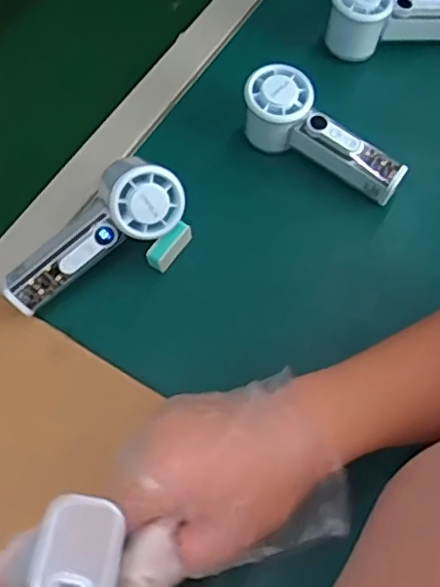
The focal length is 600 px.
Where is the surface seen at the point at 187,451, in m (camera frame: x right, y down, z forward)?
(-0.015, 0.077, 0.303)

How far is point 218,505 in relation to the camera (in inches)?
11.73

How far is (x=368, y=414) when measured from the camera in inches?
13.42

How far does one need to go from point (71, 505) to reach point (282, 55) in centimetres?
48.1

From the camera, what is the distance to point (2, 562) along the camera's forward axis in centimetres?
28.4

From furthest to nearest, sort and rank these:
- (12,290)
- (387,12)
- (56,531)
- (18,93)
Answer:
(18,93) → (387,12) → (12,290) → (56,531)

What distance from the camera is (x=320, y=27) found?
1.888ft

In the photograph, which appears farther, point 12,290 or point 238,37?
point 238,37

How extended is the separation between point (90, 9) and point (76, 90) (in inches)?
8.53

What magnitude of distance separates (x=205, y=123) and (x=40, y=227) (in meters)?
0.190

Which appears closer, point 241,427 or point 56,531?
point 56,531

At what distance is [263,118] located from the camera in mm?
492

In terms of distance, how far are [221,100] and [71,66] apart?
962mm

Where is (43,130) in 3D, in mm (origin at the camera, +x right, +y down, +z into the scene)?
(-437, -408, 1527)

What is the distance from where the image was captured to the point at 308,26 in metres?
0.584

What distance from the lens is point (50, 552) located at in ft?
0.790

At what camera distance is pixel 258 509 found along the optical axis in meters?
0.303

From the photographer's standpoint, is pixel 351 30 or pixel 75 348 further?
pixel 351 30

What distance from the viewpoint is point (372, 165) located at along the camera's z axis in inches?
19.19

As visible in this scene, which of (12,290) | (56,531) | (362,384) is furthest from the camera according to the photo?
(12,290)

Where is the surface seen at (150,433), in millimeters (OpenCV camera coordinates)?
(-33, 68, 303)

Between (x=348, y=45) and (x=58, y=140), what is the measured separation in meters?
1.156

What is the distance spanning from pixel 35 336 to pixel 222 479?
0.749ft
